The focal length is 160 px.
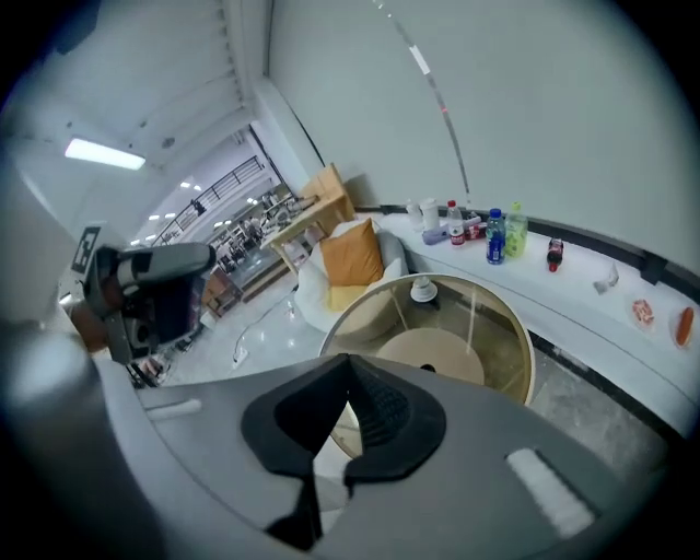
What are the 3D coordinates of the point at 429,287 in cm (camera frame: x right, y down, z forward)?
(23.9, 4.2, 46.8)

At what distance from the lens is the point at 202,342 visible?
2259 mm

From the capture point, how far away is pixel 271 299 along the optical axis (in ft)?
7.448

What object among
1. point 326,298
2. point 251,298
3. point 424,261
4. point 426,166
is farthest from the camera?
point 251,298

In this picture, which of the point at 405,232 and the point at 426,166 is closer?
the point at 426,166

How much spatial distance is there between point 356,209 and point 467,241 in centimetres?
147.4

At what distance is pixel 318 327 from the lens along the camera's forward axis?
1045 millimetres

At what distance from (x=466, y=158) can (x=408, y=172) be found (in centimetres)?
40.1

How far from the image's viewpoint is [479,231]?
25.09 inches

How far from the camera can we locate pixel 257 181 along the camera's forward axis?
404.4cm

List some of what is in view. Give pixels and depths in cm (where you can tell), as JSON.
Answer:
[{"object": "small white pot", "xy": [423, 290], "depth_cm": 47.1}, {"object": "table", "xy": [531, 351]}]

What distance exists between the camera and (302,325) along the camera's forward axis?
150.3 cm

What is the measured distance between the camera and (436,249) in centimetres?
77.8

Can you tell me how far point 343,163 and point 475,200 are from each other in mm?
1288

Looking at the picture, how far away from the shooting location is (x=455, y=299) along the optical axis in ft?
1.615

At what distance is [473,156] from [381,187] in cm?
81.4

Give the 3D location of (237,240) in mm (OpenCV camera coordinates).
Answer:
(-3099, -914, 3998)
